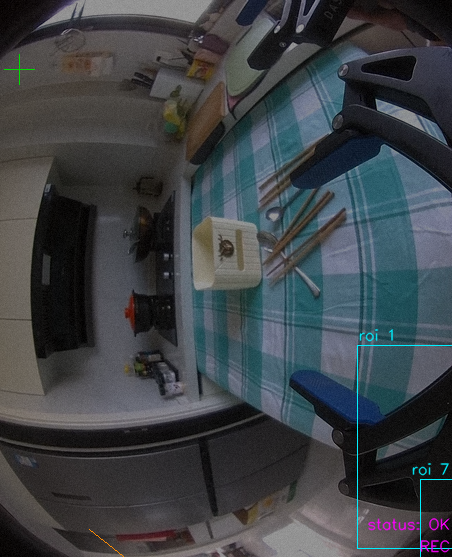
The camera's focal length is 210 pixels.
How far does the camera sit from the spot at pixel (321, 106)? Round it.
31 cm

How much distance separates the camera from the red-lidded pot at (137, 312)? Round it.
98 cm

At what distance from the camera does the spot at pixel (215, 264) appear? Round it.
45 cm

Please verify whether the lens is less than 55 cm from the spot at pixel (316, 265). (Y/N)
Y

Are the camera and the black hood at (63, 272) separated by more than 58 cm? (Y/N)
Y

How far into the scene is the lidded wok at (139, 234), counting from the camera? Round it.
96 cm

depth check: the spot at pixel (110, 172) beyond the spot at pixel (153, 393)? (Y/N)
Y

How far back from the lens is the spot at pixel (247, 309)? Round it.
56 cm

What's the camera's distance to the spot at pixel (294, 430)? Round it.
105 cm

